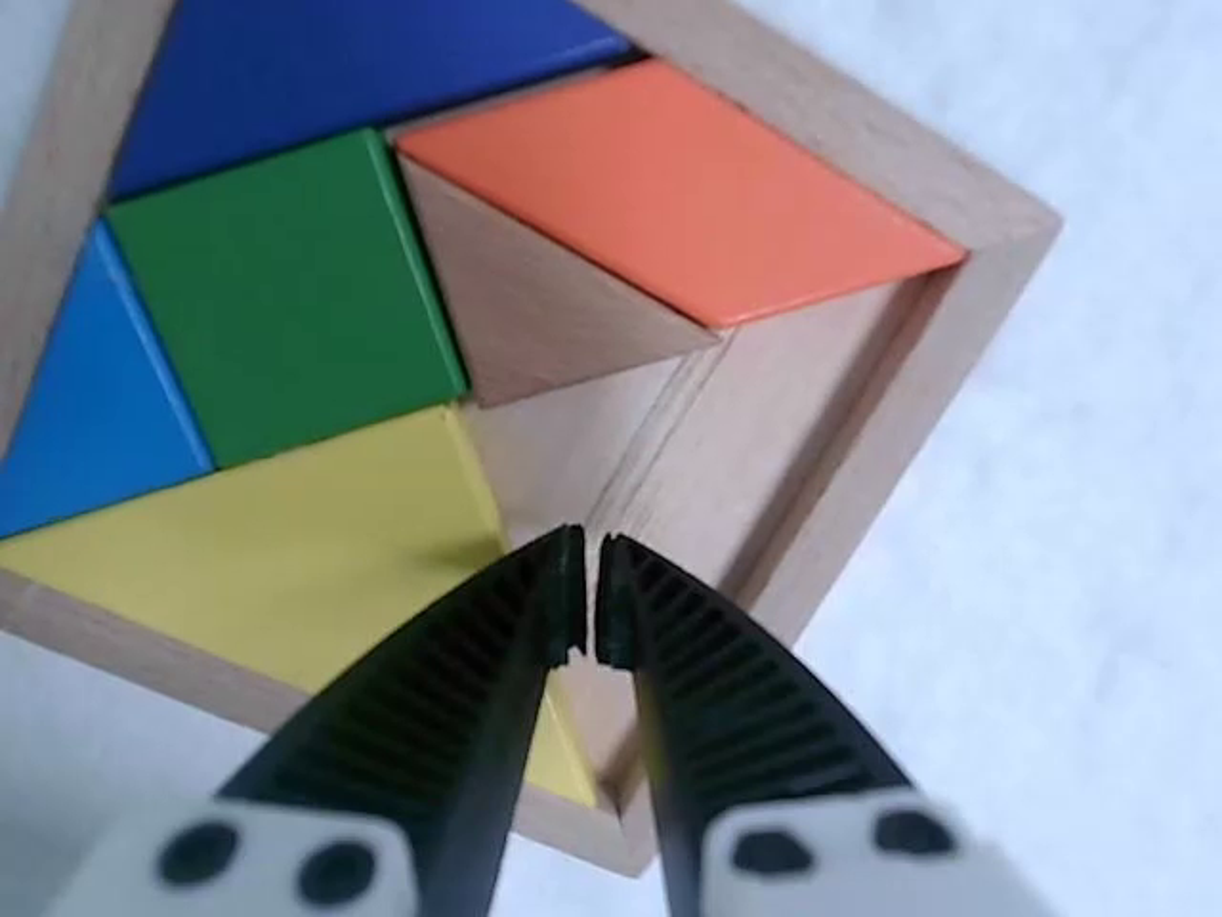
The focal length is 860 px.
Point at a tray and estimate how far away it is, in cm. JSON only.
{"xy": [888, 430], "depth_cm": 12.6}
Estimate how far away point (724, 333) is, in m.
0.126
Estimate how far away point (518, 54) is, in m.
0.109
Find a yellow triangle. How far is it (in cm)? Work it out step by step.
Location: (289, 554)
Edge pixels: (227, 470), (295, 685)
Apparent span = sqrt((295 - 227)**2 + (685 - 470)**2) = 225 px
True span ~ 3.5 cm
Depth = focal length * true span / apparent span = 860 * 3.5 / 225 = 13.4 cm
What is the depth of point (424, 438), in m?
0.122
